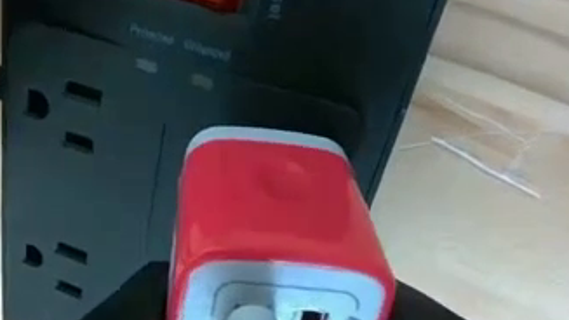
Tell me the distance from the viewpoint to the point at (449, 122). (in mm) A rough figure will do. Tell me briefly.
141 millimetres or so.
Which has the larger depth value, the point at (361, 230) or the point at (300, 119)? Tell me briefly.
The point at (300, 119) is farther.
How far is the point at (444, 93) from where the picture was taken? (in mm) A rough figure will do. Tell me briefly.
Around 139 millimetres.
